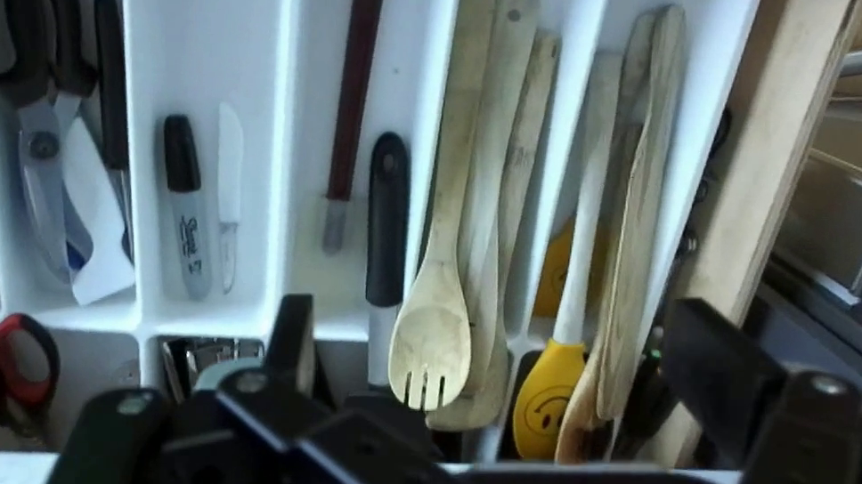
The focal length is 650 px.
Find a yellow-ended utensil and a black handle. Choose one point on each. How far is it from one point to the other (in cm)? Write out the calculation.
Yellow-ended utensil: pixel (548, 388), depth ≈ 49.8 cm
Black handle: pixel (389, 154), depth ≈ 46.2 cm
Offset in the image plane ≈ 21.2 cm
Depth offset = 49.8 − 46.2 = 3.6 cm
Distance = √(offset in the image plane² + depth offset²) = √(21.2² + 3.6²) = 21.5 cm
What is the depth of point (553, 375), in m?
0.495
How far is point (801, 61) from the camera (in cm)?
39.8
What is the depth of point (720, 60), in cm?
42.2
